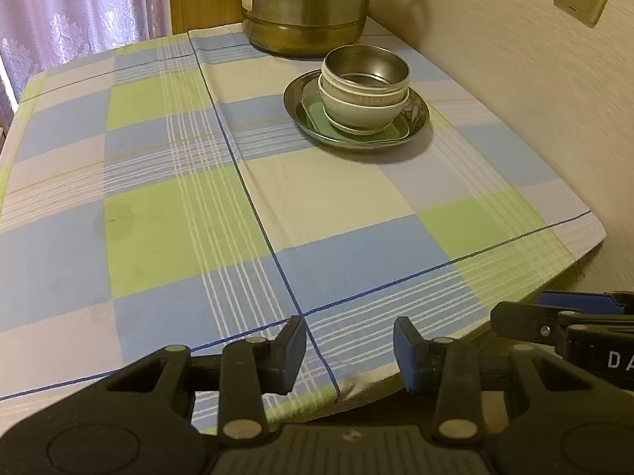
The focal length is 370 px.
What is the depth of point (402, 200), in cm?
45.6
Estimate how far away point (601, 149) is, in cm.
46.3
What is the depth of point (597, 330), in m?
0.114
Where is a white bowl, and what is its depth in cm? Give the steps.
Location: (358, 116)
Edge pixels: (323, 103), (400, 111)
Size in pixels = √((400 − 323)² + (111 − 103)²) = 77 px
True size ≈ 10.4 cm
Distance = focal length × true size ÷ size in pixels = 370 × 10.4 ÷ 77 = 50.0 cm
